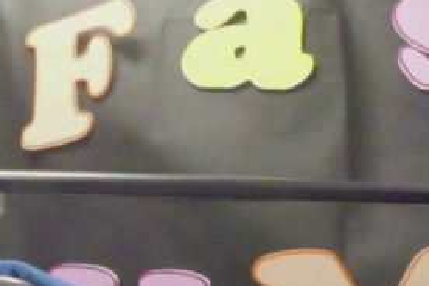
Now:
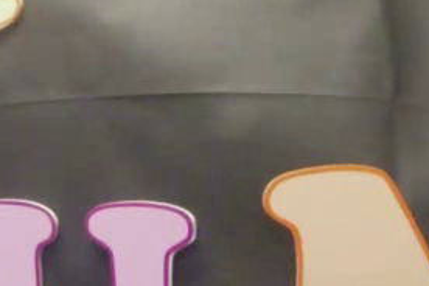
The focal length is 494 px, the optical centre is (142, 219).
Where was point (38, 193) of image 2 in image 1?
[104, 261]
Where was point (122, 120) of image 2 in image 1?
[163, 214]
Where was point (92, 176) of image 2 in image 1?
[141, 251]
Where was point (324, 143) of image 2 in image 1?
[297, 233]
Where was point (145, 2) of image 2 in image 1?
[181, 125]
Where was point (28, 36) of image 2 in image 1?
[96, 146]
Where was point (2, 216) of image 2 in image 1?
[79, 276]
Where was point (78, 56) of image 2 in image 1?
[134, 165]
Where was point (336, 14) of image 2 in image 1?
[313, 135]
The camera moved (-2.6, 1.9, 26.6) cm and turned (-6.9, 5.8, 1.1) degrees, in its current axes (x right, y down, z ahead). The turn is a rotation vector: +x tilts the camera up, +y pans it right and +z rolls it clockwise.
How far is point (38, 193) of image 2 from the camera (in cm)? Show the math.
Match in image 1: (104, 261)
Lens distortion: too large to triangulate
Estimated depth ≈ 56.9 cm
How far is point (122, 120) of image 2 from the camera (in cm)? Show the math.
Match in image 1: (163, 214)
Lens distortion: too large to triangulate
Estimated depth ≈ 54.6 cm
